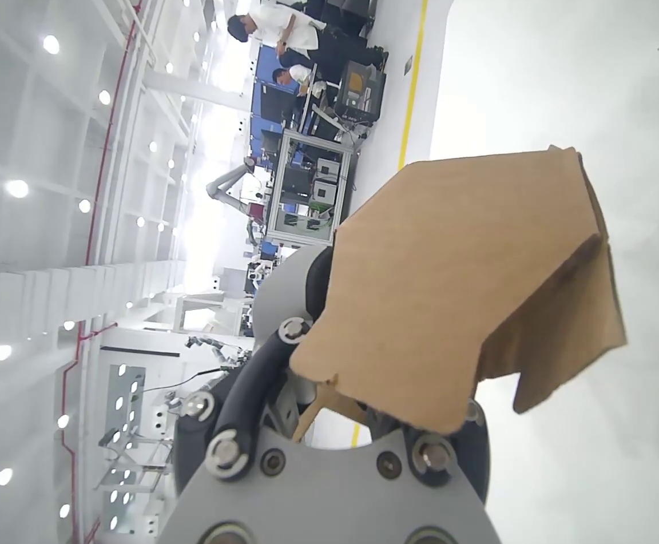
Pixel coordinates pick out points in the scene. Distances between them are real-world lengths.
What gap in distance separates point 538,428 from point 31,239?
22.143 ft

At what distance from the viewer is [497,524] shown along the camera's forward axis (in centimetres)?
25.8

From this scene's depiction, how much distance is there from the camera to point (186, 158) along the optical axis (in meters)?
7.201

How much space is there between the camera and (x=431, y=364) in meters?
0.065

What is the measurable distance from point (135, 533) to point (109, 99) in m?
10.177

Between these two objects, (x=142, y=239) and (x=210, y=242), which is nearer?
(x=142, y=239)

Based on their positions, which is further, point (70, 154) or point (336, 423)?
point (70, 154)

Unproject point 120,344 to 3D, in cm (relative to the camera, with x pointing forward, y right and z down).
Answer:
(628.3, -494.7, 170.8)

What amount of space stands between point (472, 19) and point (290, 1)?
178.82 inches

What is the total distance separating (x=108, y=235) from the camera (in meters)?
5.830

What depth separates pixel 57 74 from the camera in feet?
14.543

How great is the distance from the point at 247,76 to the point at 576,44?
8051mm

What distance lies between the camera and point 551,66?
0.933ft

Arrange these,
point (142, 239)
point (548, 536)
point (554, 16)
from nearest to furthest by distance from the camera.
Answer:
point (548, 536)
point (554, 16)
point (142, 239)

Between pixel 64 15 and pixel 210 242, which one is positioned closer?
pixel 64 15

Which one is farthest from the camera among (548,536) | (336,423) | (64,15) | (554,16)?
(64,15)

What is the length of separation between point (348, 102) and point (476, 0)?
101.71 inches

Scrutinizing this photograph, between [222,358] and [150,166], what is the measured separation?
5771 mm

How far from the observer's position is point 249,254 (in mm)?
7603

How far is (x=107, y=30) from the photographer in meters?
5.192

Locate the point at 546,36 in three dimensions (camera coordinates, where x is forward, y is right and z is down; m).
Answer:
(0.291, 0.256, -0.277)

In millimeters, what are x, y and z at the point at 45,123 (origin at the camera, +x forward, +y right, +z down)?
(4466, -5108, -2662)

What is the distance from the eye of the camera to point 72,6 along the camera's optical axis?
14.166 ft
